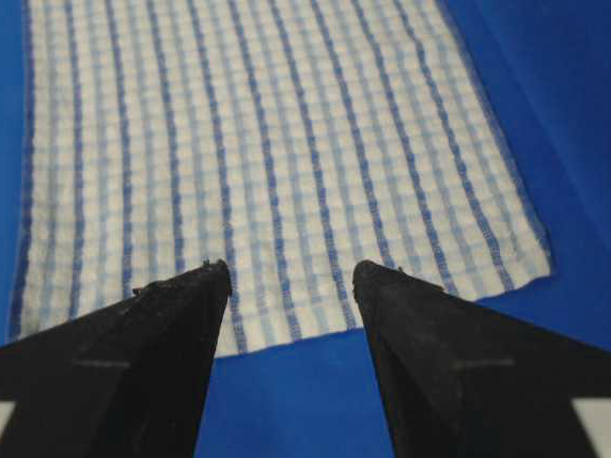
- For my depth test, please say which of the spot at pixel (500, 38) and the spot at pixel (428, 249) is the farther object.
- the spot at pixel (500, 38)
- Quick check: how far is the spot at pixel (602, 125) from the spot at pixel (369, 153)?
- 13.8 centimeters
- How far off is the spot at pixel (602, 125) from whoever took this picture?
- 41.4 centimeters
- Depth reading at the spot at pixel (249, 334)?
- 34.6 centimeters
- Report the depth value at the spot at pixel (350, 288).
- 36.0 centimeters
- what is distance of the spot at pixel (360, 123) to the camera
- 41.9 centimeters
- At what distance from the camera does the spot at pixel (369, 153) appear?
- 40.7 centimeters
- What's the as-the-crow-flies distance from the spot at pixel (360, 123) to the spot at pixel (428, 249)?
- 9.3 centimeters
